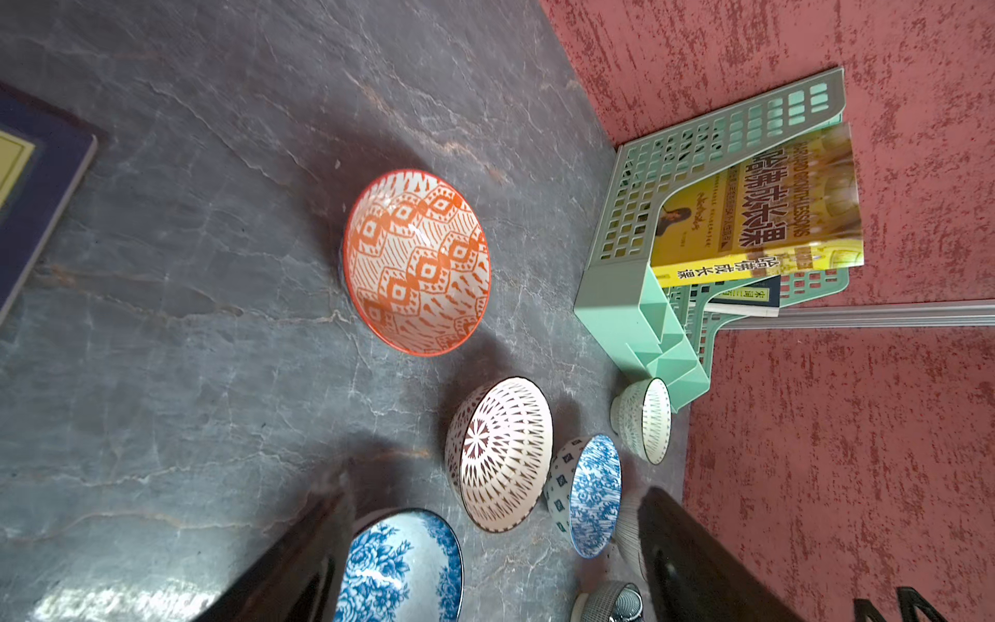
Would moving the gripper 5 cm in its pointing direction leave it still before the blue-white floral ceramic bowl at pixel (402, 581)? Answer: yes
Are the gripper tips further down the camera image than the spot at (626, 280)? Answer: Yes.
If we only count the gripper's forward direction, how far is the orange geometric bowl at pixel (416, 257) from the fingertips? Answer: 20.6 cm.
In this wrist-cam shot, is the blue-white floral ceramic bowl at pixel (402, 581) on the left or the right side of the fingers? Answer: left
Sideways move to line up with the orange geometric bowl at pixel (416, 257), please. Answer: My estimate is 6.2 cm left.
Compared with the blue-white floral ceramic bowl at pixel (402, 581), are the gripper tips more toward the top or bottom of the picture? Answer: The gripper tips are nearer the top of the picture than the blue-white floral ceramic bowl at pixel (402, 581).
